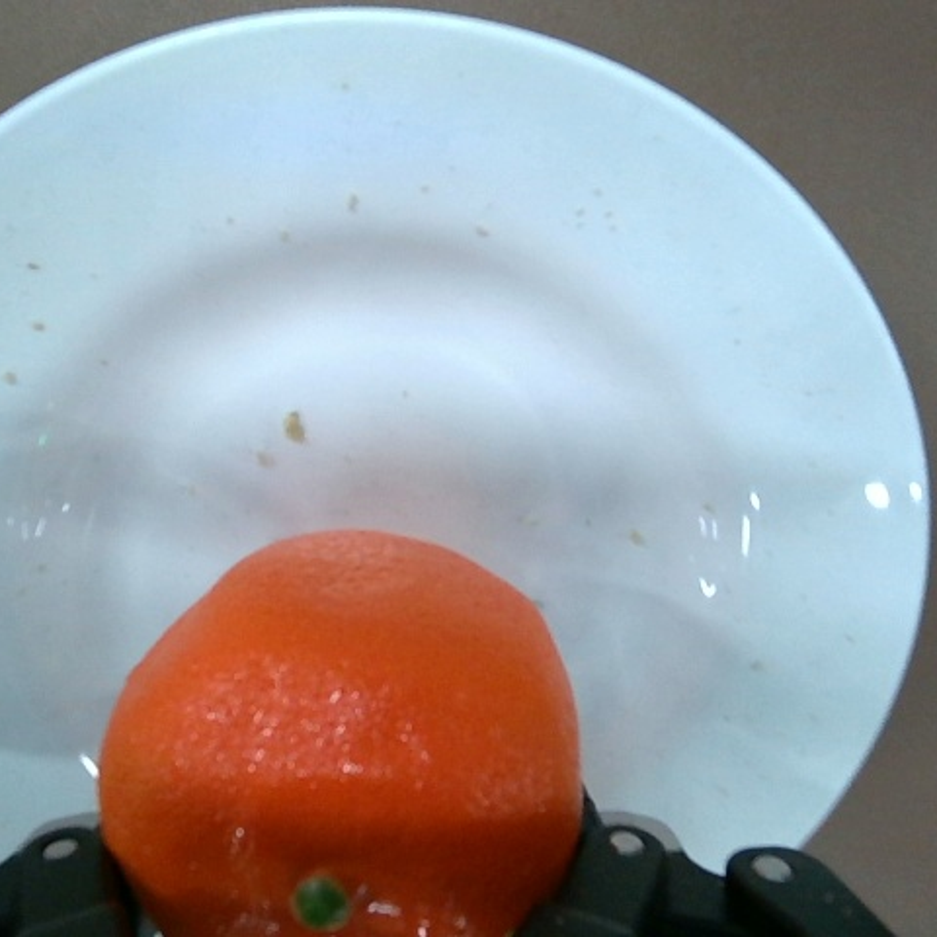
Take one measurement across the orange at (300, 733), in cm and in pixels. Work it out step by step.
Physical size ≈ 6.8 cm
Opposite edges: (106, 733), (576, 733)
Size in the image = 576 - 106 = 470 px
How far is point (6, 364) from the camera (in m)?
0.15
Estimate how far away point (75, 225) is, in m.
0.14
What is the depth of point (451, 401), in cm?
16.3
